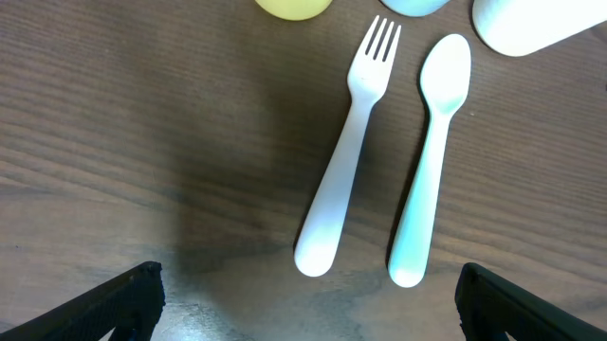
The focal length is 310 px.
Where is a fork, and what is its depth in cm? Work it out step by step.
Position in the image: (372, 67)
Edges: (307, 275), (385, 21)
Size in the image = √((385 - 307)² + (275 - 21)²) = 266 px
Actual size ≈ 16.7 cm
Distance from the camera = focal length · actual size / size in the image = 310 · 16.7 / 266 = 19.5 cm
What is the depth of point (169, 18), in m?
0.18
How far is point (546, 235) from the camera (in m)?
0.20
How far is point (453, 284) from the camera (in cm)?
18.5
